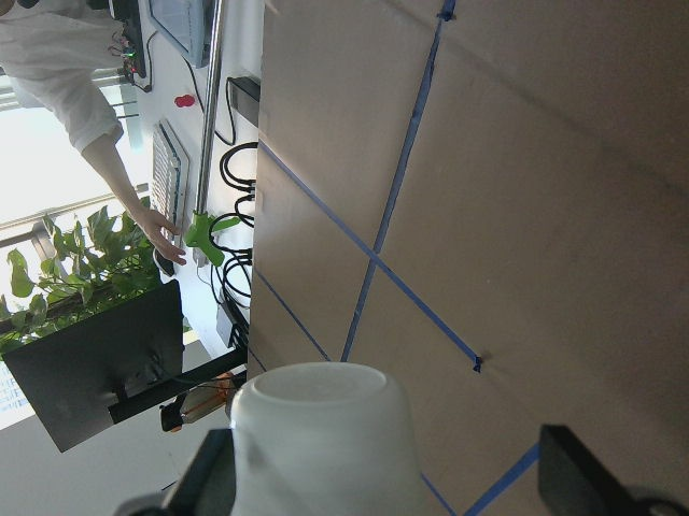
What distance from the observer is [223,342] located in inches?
53.66

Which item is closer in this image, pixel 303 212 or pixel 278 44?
pixel 278 44

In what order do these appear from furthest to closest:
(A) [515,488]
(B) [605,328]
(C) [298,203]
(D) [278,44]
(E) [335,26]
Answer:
(C) [298,203], (D) [278,44], (A) [515,488], (E) [335,26], (B) [605,328]

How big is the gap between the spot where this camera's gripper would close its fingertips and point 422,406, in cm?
43.3

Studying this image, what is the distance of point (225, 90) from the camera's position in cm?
81.2

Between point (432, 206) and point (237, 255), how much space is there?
0.598 meters

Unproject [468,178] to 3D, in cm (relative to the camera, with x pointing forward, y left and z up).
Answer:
(39.9, -9.7, 6.3)

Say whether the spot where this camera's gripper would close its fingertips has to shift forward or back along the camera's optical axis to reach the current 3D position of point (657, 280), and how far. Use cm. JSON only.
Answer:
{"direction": "forward", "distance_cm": 15.0}

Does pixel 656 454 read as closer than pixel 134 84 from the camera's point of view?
Yes

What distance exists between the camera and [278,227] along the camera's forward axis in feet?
2.293

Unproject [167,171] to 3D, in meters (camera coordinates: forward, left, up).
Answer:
(1.138, 0.407, 0.197)

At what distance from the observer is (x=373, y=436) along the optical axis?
0.481ft

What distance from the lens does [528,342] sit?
1.350 feet

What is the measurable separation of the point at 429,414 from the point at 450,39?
39.1 centimetres

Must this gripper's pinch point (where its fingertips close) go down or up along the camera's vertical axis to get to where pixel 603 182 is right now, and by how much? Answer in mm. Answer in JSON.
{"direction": "up", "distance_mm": 105}

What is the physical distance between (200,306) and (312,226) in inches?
35.26

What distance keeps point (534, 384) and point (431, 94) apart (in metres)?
0.255

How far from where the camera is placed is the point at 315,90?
1.697ft

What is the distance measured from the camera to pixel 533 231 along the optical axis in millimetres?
368

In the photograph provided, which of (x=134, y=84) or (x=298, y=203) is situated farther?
(x=134, y=84)

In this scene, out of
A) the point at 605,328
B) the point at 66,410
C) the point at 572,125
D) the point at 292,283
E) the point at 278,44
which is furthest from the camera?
the point at 66,410

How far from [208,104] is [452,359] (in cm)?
52.4

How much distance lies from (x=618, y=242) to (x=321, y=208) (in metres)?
0.341

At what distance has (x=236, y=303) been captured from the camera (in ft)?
3.763

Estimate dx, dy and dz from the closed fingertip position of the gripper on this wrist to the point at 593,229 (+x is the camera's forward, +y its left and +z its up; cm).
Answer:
(17.1, -15.2, 7.7)

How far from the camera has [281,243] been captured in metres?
0.708

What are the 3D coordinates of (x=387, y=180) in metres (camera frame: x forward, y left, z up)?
(0.479, -0.038, 0.075)
